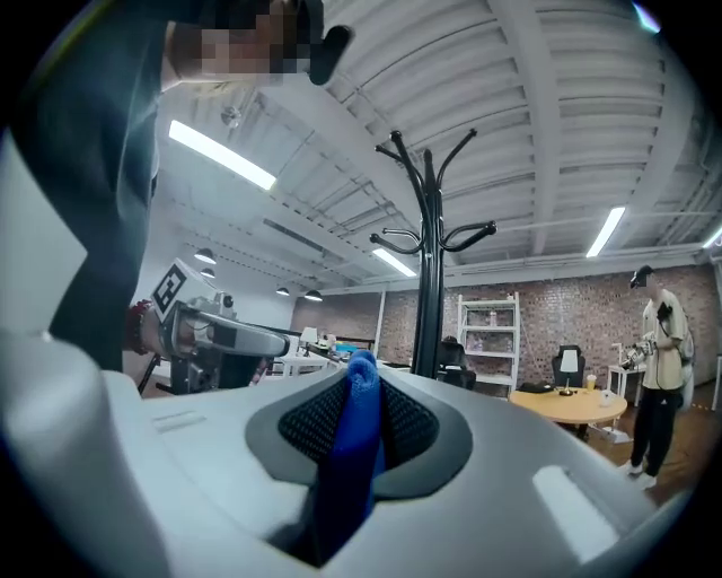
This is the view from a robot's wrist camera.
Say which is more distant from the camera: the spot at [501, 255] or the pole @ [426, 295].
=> The spot at [501, 255] is further.
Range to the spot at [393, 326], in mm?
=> About 4322 mm.
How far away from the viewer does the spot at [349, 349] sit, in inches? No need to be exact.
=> Looks like 107 in.
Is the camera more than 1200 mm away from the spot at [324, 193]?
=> yep
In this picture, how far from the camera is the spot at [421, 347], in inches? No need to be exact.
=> Depth: 13 in.
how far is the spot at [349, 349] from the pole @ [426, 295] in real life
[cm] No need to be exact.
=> Close to 261 cm.
